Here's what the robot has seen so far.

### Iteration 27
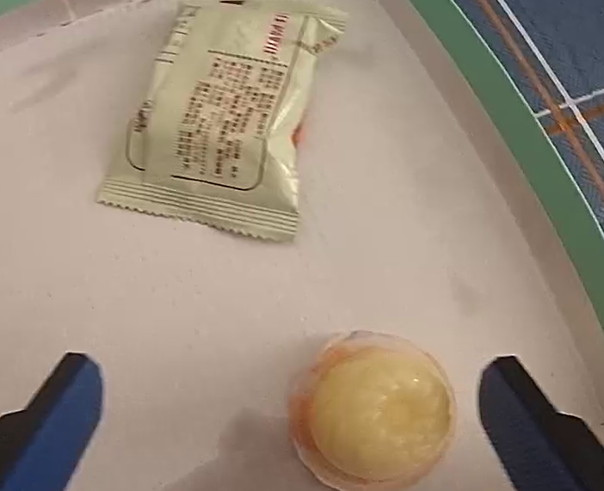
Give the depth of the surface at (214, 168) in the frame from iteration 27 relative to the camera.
157 mm

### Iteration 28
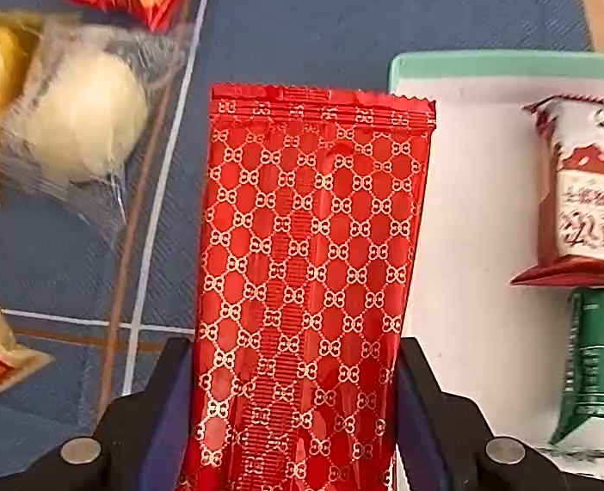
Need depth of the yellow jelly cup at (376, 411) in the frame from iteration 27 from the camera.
114 mm
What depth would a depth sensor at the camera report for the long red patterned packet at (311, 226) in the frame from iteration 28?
107 mm
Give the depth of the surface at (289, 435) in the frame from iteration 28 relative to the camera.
104 mm
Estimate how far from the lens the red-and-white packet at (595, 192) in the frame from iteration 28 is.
162 mm
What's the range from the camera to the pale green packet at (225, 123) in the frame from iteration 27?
155 mm
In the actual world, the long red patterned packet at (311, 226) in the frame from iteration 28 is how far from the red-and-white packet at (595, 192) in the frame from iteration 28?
115 mm
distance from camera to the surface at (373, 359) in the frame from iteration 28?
106 mm
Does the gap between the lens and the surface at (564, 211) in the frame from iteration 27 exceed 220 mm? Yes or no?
no
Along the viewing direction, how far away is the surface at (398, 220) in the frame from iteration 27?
168 mm
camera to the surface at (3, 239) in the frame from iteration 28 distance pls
222 mm
